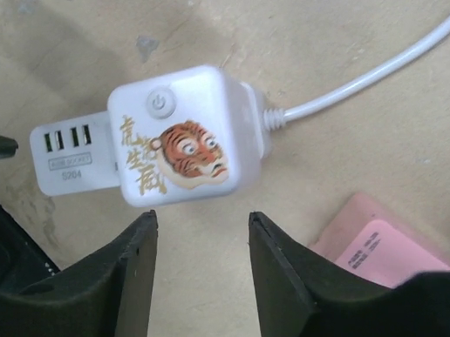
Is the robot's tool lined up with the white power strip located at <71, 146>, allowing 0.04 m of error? Nope.
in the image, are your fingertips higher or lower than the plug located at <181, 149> The fingertips are lower in the image.
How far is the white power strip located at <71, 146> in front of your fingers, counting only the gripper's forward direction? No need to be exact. Something like 0.09 m.
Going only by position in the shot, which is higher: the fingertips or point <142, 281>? In the shot, the fingertips appear higher than point <142, 281>.
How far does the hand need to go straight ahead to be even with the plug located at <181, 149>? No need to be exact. Around 0.03 m forward.
